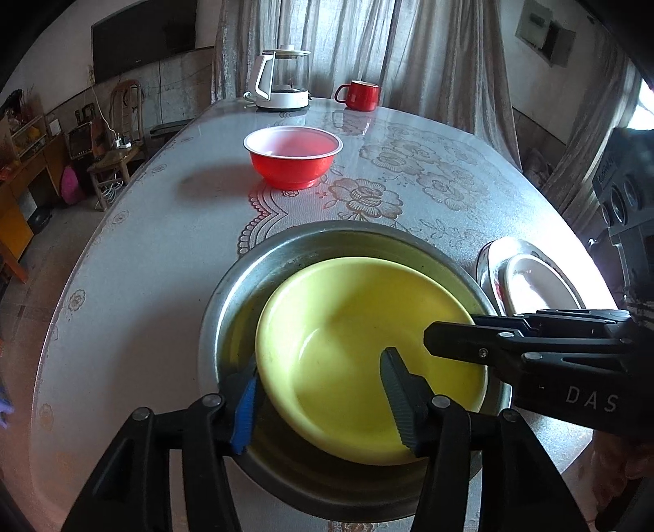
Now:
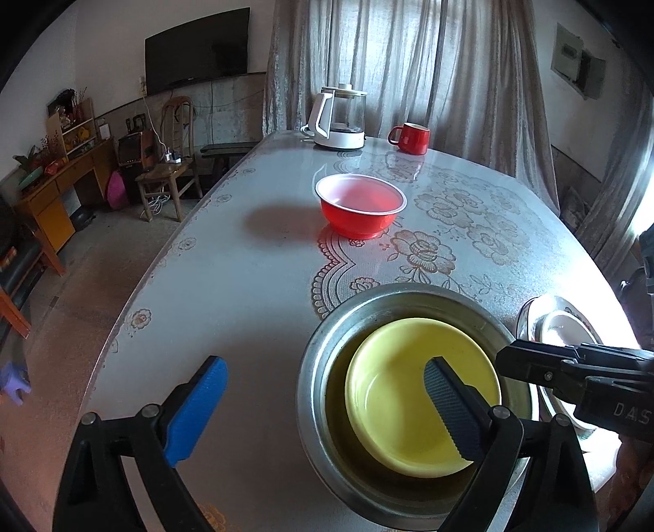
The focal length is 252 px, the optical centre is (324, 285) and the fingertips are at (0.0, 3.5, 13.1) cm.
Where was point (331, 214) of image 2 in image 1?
[261, 165]
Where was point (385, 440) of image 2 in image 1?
[326, 418]
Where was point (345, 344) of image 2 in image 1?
[262, 293]
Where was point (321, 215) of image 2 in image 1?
[253, 169]
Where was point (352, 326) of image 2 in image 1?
[270, 272]
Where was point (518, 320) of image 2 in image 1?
[478, 263]
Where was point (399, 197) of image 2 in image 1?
[335, 141]
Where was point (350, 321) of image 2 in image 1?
[265, 266]
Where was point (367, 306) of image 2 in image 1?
[285, 247]
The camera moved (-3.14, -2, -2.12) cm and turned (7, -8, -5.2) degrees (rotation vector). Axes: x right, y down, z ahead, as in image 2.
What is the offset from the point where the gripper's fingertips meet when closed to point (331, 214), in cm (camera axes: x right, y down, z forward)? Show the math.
Match in image 1: (261, 165)
Lens distortion: too large to triangulate
Depth by eye ≈ 28.9 cm
Right of the camera ≈ 0.8 cm
Down from the camera ≈ -8.5 cm
Offset = (right, down, depth) - fingertips = (0.8, -8.5, 28.9) - (0.0, 3.5, 13.1) = (0.8, -12.0, 15.8) cm
Between the fingers? no
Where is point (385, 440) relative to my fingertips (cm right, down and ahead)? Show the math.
Match in image 1: (326, 418)
Lens distortion: too large to triangulate
Depth by eye ≈ 15.2 cm
Right of the camera ≈ 4.4 cm
Down from the camera ≈ 11.1 cm
Offset = (right, down, depth) - fingertips = (4.4, 11.1, 15.2) - (0.0, 3.5, 13.1) = (4.4, 7.6, 2.1) cm
Between the fingers? no
